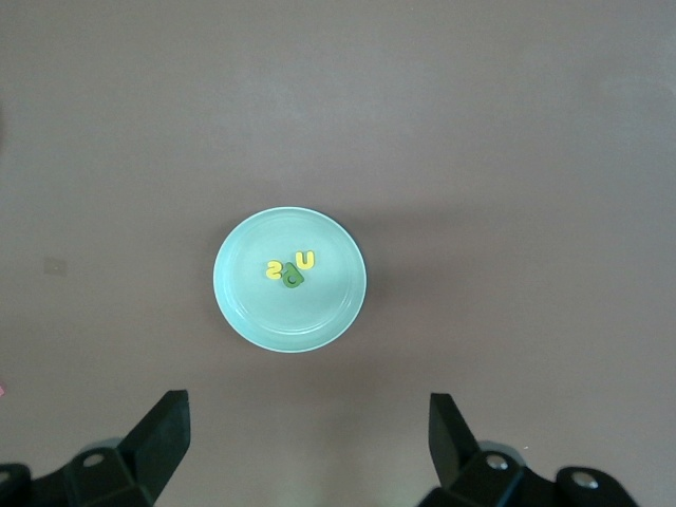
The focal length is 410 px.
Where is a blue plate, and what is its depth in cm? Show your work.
Position in the image: (289, 269)
Opposite edges: (213, 279), (365, 279)
Apparent size = 365 - 213 = 152 px
Actual size ≈ 19.8 cm
Depth = focal length · actual size / apparent size = 410 · 19.8 / 152 = 53.4 cm
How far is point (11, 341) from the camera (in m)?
0.567
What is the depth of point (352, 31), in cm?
49.2
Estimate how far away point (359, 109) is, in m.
0.512
